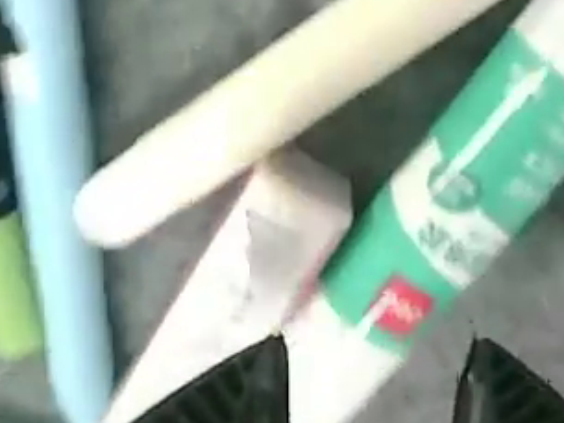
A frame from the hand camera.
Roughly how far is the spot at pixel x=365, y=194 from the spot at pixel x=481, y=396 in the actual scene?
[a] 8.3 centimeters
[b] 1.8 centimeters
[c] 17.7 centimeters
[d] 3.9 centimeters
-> [d] 3.9 centimeters
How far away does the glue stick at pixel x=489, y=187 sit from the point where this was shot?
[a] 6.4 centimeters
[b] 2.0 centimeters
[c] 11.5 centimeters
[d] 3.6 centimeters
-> [c] 11.5 centimeters
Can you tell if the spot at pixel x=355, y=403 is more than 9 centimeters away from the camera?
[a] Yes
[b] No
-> [a] Yes
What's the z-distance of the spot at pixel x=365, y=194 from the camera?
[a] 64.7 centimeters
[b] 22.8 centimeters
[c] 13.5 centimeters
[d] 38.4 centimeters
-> [c] 13.5 centimeters
